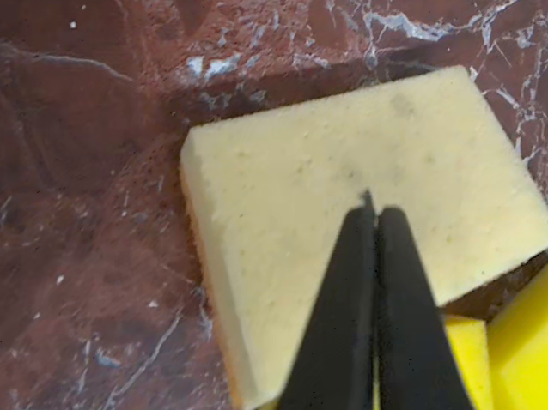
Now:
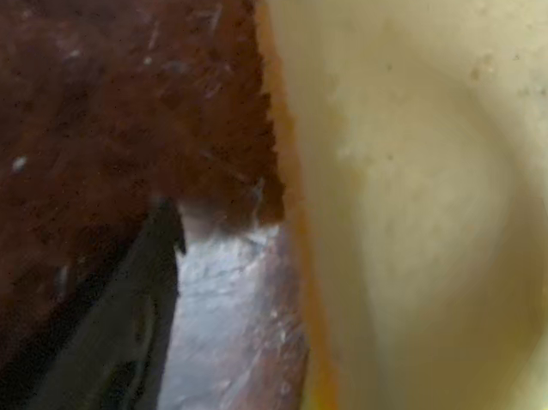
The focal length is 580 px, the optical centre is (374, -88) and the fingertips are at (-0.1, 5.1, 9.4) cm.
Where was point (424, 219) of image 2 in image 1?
[264, 246]
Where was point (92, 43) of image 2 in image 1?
[93, 207]
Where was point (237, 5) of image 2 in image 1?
[172, 174]
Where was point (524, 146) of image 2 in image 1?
[337, 206]
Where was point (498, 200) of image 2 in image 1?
[315, 235]
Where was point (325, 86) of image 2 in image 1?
[203, 187]
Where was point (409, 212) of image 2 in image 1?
[254, 242]
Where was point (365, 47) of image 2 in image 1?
[226, 165]
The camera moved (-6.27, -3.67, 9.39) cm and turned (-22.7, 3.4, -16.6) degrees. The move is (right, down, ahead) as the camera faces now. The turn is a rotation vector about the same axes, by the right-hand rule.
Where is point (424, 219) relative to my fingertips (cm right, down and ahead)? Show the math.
Match in image 1: (264, 246)
Lens distortion: small
With the camera's turn undone = (264, 246) rotated by (22.7, -3.4, 16.6) degrees = (192, -52)
Disparity in y = -52 - 219 = -271 px
Pixels from centre = -52 - (-88) = 36 px
Depth = (focal length * move down - pixels from centre * move ahead) / disparity = (580 * (-3.67) - 36 * 9.39) / (-271) = (-2128.6 - 338.04) / (-271) = -2466.64 / (-271) = 9.1 cm
Right of the camera: about 0.8 cm
Down from the camera: about 4.5 cm
From the fingertips = (right, down, depth) - fingertips = (0.8, 4.5, 9.1) - (-0.1, 5.1, 9.4) = (0.9, -0.6, -0.3) cm
Is that point where the fingertips would close? yes
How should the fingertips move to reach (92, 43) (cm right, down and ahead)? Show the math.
Match in image 1: (93, 207)
Lens distortion: small, but non-square pixels can throw off triangulation
Estimated depth: about 9.1 cm
Right of the camera: about -4.4 cm
Down from the camera: about 1.9 cm
From the fingertips = (right, down, depth) - fingertips = (-4.4, 1.9, 9.1) - (-0.1, 5.1, 9.4) = (-4.3, -3.2, -0.3) cm
Is that point where the fingertips would close? no
